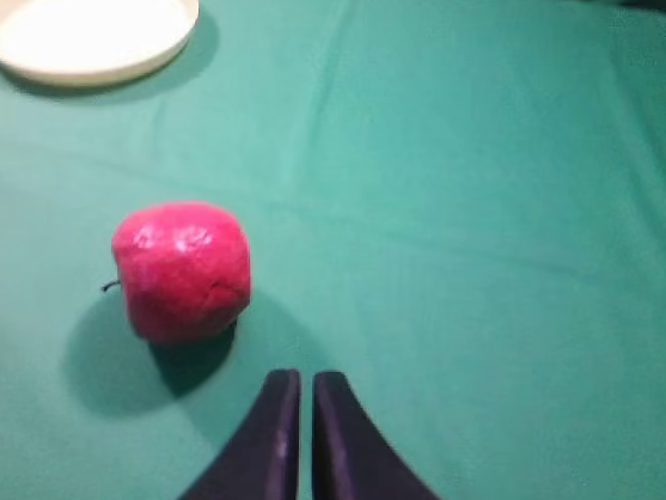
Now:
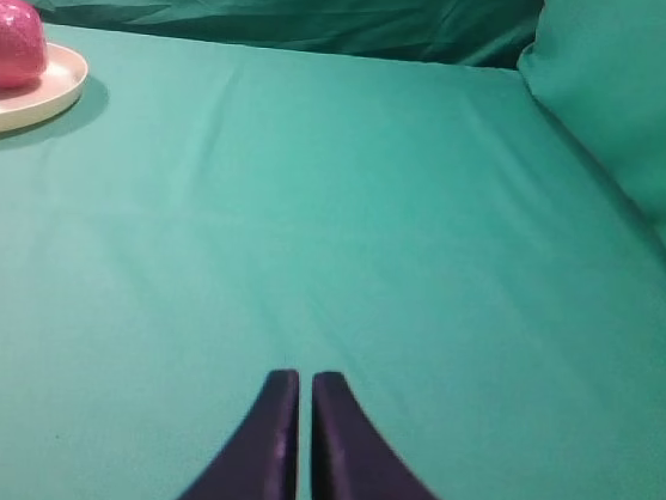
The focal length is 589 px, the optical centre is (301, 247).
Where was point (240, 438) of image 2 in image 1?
on the gripper
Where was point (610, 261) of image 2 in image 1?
out of view
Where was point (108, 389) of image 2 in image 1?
hidden
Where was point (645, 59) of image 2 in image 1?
out of view
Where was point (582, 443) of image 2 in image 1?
out of view
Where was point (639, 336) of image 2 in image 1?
out of view
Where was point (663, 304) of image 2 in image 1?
out of view
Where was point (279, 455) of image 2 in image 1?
on the gripper
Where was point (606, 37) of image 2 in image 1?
out of view
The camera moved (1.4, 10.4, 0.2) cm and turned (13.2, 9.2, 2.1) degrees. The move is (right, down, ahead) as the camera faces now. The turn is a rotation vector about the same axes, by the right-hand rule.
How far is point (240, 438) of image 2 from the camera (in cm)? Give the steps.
Same point in image 1: it moves with the camera, so can't triangulate
Estimated depth ≈ 8.9 cm
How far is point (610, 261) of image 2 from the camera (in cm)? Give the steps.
Same point in image 1: out of view, so can't triangulate
Estimated depth ≈ 38.2 cm
